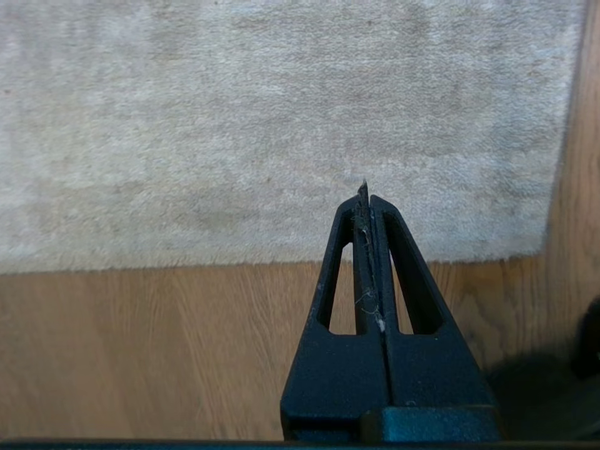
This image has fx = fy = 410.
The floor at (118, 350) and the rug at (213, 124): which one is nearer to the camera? I'd say the rug.
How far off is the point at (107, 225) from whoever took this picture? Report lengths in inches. Roughly 21.7in from the viewpoint.
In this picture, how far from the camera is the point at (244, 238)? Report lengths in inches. About 20.8in from the camera.
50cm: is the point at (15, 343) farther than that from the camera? Yep
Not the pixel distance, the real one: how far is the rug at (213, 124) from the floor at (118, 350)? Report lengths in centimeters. About 38.3cm, straight-line.
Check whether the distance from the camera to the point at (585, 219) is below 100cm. Yep
